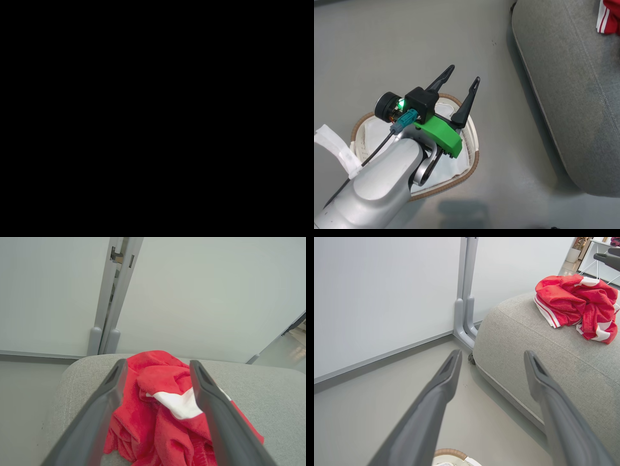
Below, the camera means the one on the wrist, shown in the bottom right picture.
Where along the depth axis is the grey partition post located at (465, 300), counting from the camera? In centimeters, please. Around 71.4 centimeters
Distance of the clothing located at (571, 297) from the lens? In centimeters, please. Around 36.0 centimeters
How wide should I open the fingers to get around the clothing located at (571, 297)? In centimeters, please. Around 11.7 centimeters
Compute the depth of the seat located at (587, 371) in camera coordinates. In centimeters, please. Around 33.7 centimeters
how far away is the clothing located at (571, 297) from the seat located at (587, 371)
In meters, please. Around 0.173 meters
